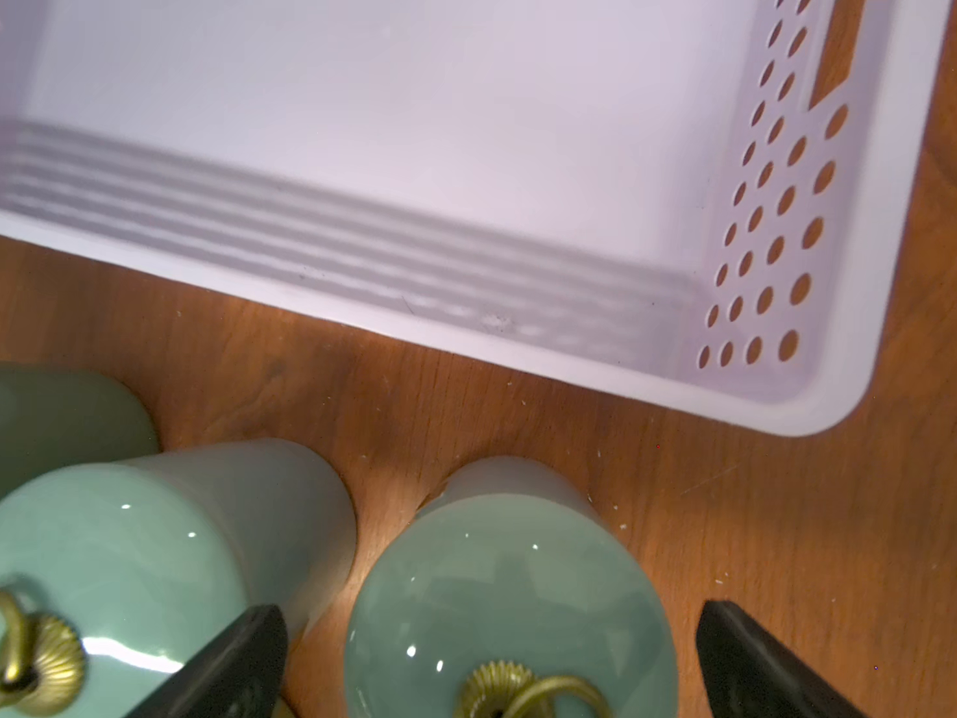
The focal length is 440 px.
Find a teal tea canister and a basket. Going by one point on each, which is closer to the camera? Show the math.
Teal tea canister: pixel (512, 672), depth ≈ 8.9 cm
Basket: pixel (568, 190), depth ≈ 18.5 cm
Comparison: 8.9 < 18.5
Closer to the camera: teal tea canister
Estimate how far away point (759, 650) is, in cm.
8.0
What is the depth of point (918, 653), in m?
0.178
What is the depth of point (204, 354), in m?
0.191
